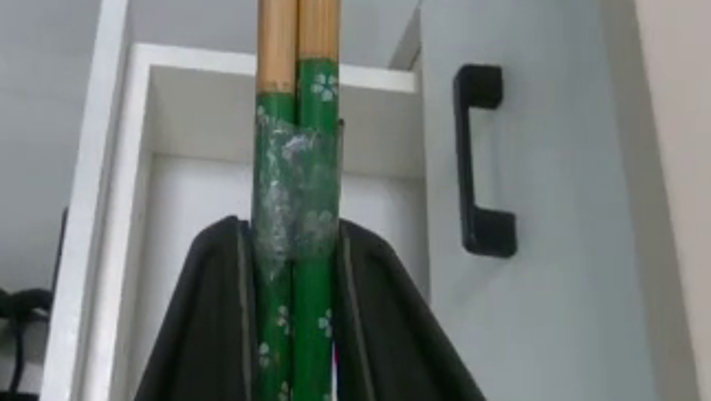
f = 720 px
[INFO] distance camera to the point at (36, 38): 1072mm
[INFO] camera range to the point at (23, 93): 1031mm
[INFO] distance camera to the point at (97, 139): 447mm
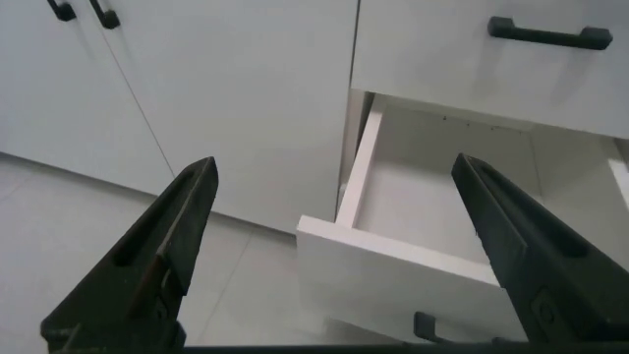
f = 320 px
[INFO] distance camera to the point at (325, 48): 383mm
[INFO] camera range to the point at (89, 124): 647mm
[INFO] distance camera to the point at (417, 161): 571mm
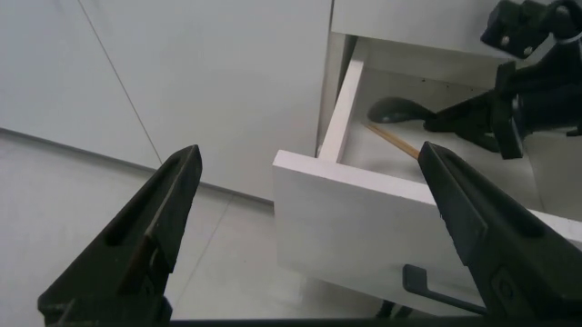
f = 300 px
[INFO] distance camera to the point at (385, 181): 220mm
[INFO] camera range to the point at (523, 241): 77mm
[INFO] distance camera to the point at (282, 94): 451mm
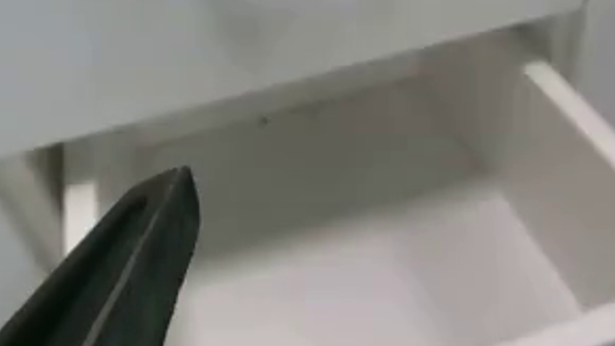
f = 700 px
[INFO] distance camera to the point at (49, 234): 427mm
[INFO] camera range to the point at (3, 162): 394mm
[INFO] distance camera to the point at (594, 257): 448mm
